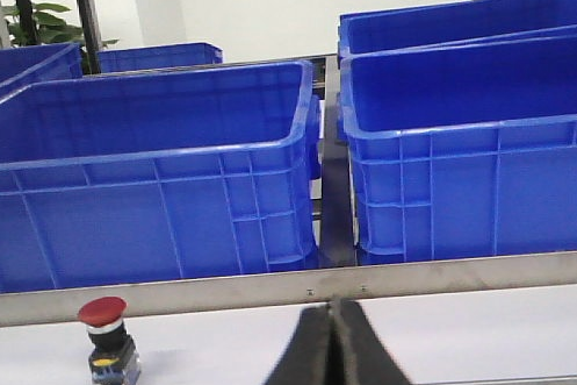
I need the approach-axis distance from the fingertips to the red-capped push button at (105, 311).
Close to 0.308 metres.
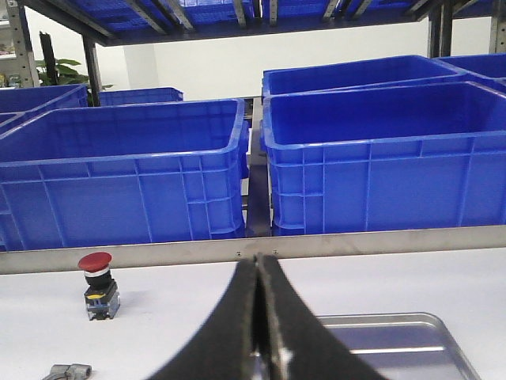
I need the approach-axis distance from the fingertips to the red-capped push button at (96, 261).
Close to 0.308 metres.
